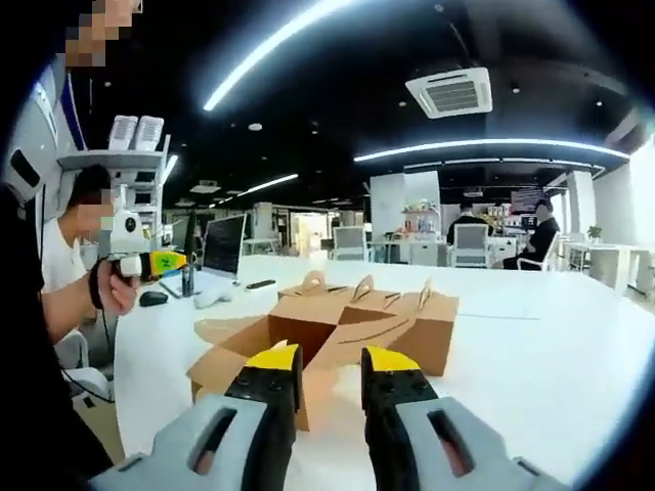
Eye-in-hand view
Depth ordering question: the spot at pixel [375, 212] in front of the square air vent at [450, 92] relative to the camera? no
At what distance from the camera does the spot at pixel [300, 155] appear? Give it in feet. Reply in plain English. The z-distance from the camera to the spot at pixel [300, 155] is 13 ft.
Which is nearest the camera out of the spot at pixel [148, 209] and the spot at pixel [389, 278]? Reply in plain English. For the spot at pixel [148, 209] versus the spot at pixel [389, 278], closer to the camera is the spot at pixel [389, 278].
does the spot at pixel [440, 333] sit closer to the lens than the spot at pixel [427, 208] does yes
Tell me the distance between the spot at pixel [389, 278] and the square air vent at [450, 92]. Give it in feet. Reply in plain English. The segment joining the spot at pixel [389, 278] and the square air vent at [450, 92] has a length of 7 ft.
